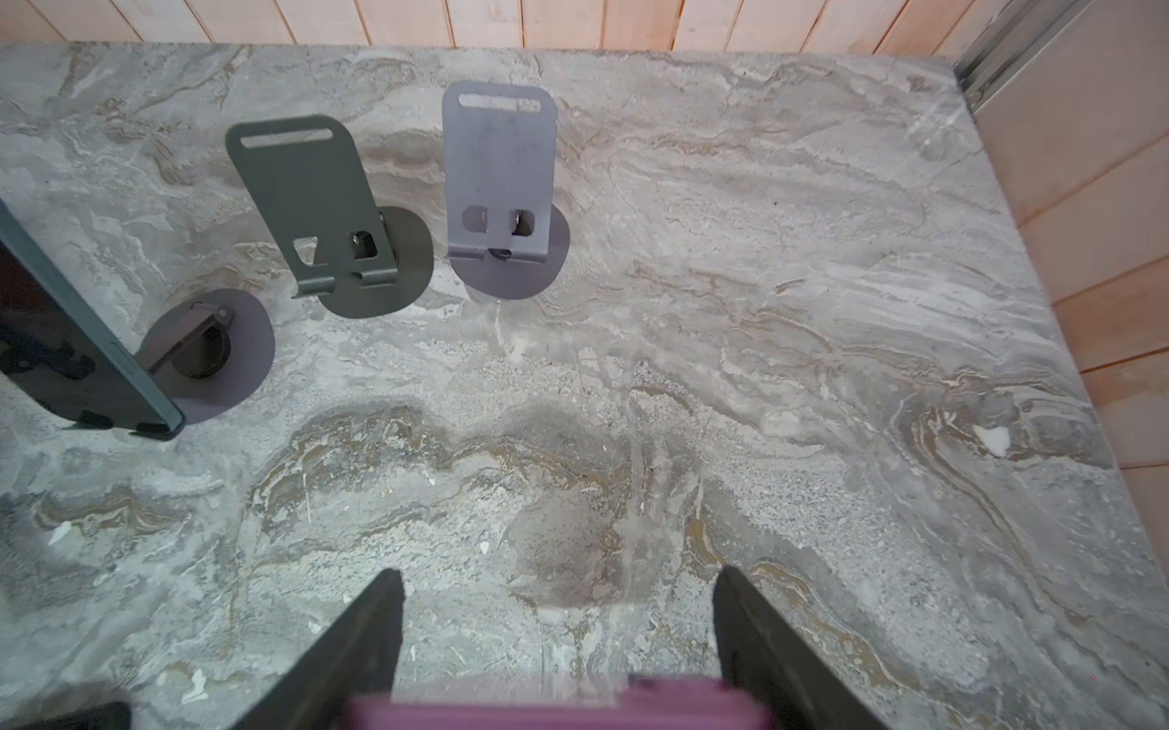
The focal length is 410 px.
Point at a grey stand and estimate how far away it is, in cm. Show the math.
Location: (509, 236)
Opposite edges: (446, 192), (552, 187)
Apparent size = sqrt((552 - 446)**2 + (192 - 187)**2) = 106 px
Real size ~ 5.9 cm
Depth = focal length * real size / apparent size = 410 * 5.9 / 106 = 22.8 cm
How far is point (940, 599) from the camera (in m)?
0.23
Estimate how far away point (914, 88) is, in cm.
35.0
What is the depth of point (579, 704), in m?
0.21
